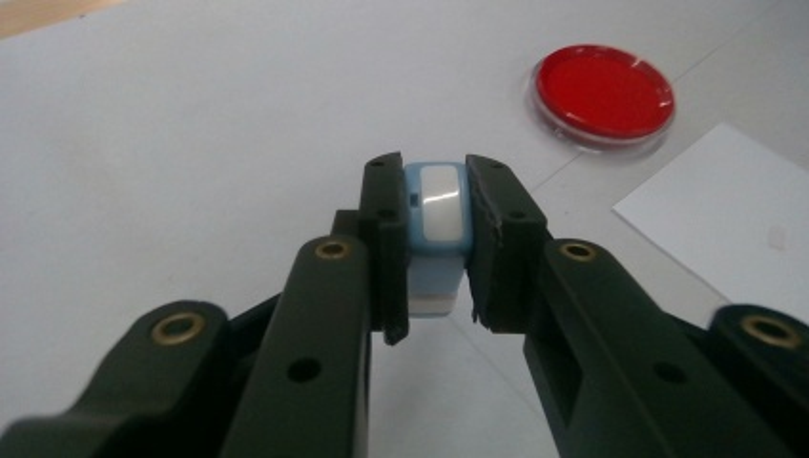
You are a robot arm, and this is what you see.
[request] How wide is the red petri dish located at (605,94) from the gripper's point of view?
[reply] My estimate is 77mm.
